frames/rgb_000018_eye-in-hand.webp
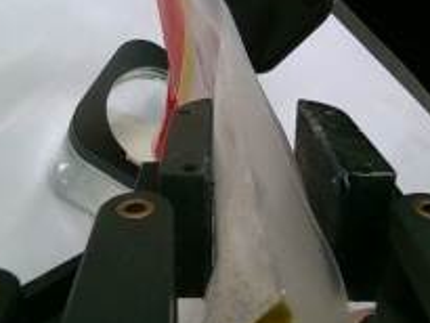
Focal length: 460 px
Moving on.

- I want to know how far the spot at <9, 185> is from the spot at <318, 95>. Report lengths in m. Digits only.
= 0.261
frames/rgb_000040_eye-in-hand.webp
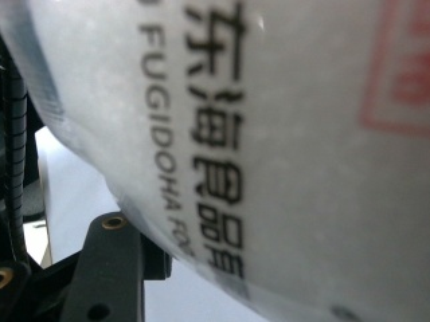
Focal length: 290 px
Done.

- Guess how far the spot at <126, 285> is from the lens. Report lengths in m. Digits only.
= 0.066
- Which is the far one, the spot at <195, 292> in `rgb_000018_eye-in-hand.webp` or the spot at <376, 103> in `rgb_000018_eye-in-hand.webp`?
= spot at <376, 103> in `rgb_000018_eye-in-hand.webp`
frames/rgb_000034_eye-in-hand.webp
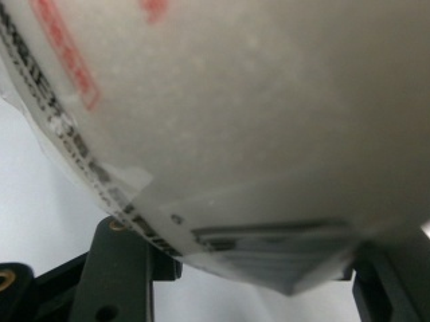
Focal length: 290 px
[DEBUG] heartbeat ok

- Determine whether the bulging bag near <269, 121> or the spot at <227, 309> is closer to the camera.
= bulging bag near <269, 121>
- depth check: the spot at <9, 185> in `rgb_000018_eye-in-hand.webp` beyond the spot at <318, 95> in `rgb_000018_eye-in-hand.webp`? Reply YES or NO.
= NO
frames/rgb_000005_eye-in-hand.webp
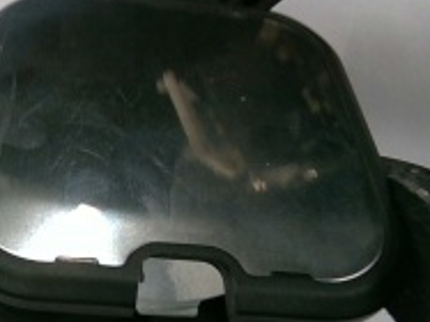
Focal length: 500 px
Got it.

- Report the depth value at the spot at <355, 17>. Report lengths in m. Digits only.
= 0.269
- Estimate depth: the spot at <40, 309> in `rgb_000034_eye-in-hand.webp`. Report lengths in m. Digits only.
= 0.064
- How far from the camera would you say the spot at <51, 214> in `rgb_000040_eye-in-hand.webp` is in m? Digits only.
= 0.280
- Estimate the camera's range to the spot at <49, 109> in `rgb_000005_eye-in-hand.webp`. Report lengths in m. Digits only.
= 0.081
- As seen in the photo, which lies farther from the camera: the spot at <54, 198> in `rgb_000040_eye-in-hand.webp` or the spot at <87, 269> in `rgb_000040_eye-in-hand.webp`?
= spot at <54, 198> in `rgb_000040_eye-in-hand.webp`
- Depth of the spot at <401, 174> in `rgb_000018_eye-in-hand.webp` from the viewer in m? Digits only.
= 0.415
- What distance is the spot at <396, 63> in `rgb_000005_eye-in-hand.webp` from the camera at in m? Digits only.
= 0.259
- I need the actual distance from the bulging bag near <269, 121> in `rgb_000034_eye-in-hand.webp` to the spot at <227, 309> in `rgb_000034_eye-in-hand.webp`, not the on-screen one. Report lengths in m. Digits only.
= 0.104
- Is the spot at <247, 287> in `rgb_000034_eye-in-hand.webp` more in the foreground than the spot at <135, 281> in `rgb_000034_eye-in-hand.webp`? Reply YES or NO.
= NO
